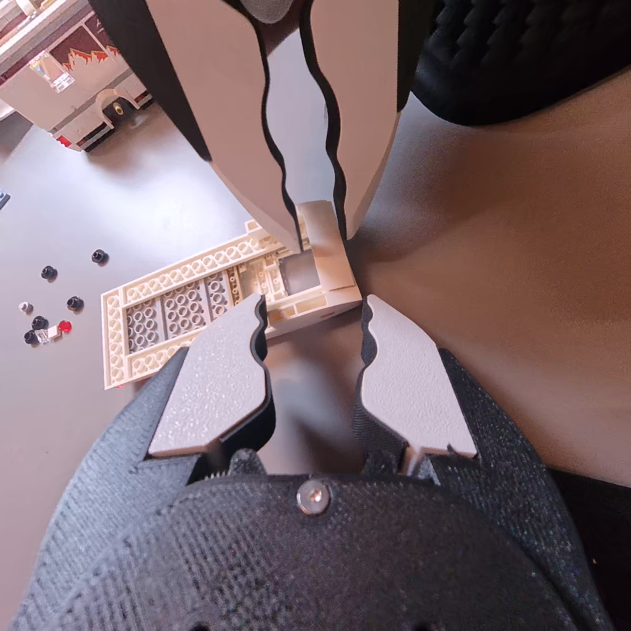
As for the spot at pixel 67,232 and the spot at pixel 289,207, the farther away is the spot at pixel 67,232.
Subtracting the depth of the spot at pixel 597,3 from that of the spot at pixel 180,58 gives -2.3 inches.
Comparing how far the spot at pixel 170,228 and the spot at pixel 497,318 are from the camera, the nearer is the spot at pixel 497,318.
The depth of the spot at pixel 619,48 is 5.4 inches.
